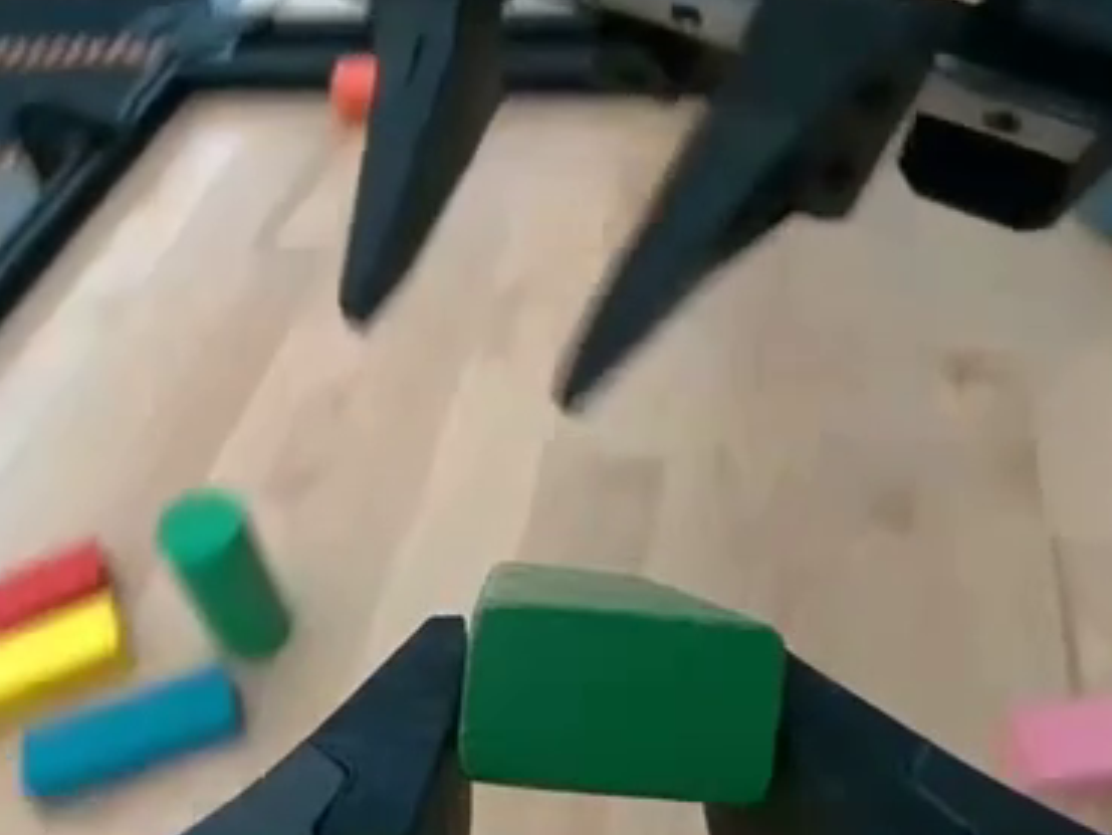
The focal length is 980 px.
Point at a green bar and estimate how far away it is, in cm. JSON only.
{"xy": [625, 682], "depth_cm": 7.4}
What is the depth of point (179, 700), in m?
0.330
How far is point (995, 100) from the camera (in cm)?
17.3
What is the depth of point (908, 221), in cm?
47.0
